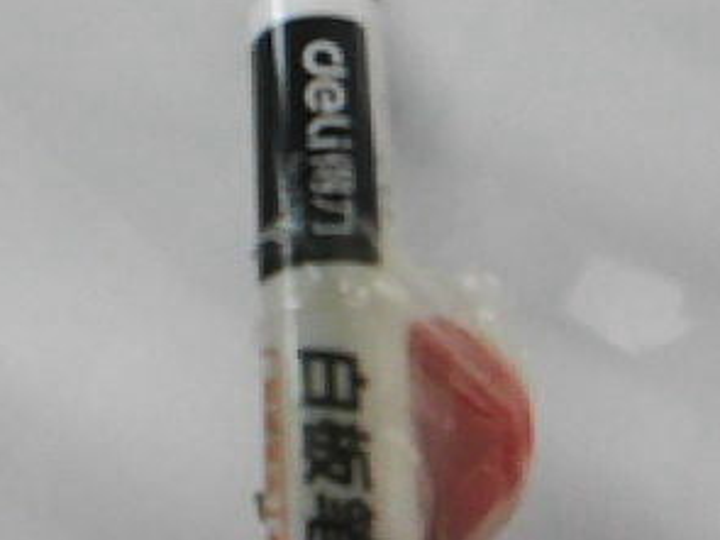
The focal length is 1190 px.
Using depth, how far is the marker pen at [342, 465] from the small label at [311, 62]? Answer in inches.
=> roughly 1.7 in
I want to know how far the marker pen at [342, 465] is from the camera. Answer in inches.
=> The depth is 4.4 in.
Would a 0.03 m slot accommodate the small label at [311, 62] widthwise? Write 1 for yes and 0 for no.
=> 1
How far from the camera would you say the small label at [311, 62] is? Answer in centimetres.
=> Approximately 12.3 cm.
